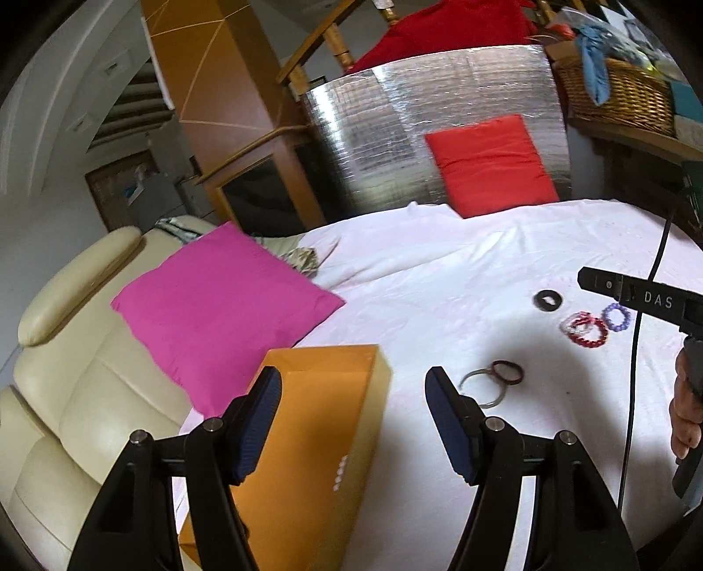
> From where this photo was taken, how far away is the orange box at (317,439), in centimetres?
33.0 centimetres.
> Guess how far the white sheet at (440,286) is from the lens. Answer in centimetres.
Roughly 51.1 centimetres.
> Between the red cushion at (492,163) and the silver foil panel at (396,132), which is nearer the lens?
The red cushion.
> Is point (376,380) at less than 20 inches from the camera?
yes
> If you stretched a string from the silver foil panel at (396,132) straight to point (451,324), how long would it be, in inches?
That's roughly 32.7 inches.
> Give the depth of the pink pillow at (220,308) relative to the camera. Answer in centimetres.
The camera is 47.4 centimetres from the pink pillow at (220,308).
